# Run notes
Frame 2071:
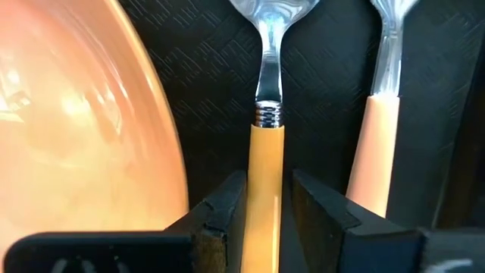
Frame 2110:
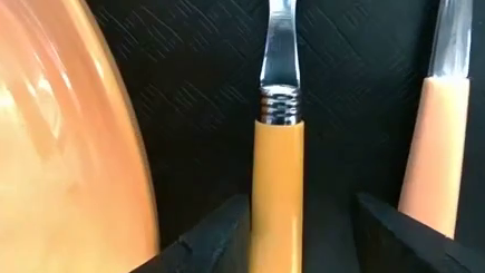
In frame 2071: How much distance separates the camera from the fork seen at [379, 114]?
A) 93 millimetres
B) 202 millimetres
A)
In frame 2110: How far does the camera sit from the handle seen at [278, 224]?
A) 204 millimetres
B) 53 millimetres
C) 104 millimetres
C)
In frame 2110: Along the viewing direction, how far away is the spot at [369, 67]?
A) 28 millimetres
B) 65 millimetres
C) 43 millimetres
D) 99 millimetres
D)
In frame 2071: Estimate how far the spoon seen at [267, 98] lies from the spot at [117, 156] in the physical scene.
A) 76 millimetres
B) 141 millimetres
A)
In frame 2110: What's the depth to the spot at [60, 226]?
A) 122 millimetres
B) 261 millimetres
A)
